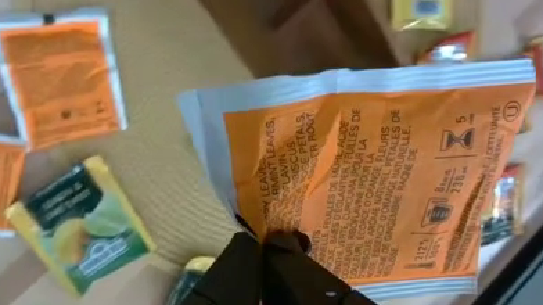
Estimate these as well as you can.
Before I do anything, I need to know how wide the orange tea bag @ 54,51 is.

6.4 centimeters.

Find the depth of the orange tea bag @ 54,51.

26.0 centimeters.

